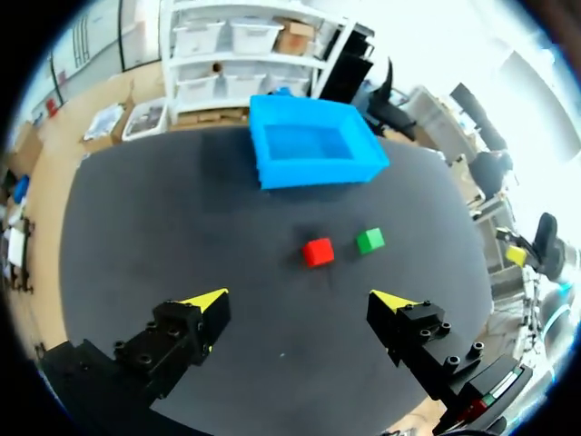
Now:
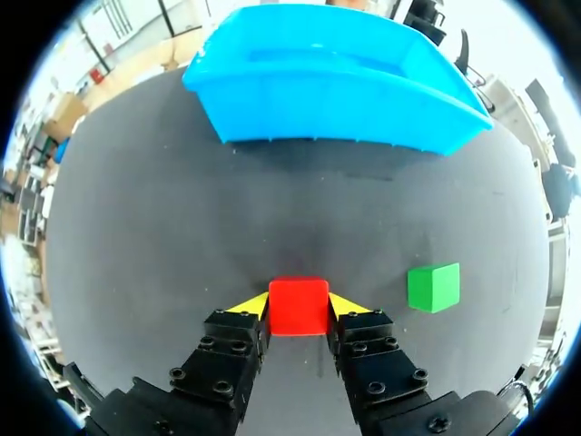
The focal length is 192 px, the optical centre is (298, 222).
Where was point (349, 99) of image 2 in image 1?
[322, 169]
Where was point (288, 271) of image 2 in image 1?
[306, 244]
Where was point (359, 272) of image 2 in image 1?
[335, 241]
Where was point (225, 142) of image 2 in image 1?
[264, 188]
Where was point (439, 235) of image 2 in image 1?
[368, 221]
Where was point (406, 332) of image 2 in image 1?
[365, 267]
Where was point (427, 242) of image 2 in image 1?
[362, 225]
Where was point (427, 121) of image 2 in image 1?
[354, 170]
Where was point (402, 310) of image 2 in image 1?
[359, 256]
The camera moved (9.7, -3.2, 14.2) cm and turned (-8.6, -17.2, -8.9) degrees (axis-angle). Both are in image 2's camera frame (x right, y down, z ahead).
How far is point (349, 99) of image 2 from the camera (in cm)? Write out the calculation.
Same point in image 1: (322, 169)
Lens distortion: too large to triangulate
Estimated depth ≈ 9.4 cm
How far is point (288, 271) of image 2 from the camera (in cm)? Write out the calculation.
Same point in image 1: (306, 244)
Lens distortion: small
Corrected for the turn = (306, 244) rotated by (8.6, 17.2, 8.9) degrees = (364, 221)
Parallax in x = 364 − 288 = 76 px
Pixels from centre = 364 − 298 = 66 px
Depth = (focal length × move right − pixels from centre × move ahead) ÷ parallax = (192 × 9.7 − 66 × 14.2) ÷ 76 = (1862.4 − 937.2) ÷ 76 = 925.2 ÷ 76 = 12.2 cm
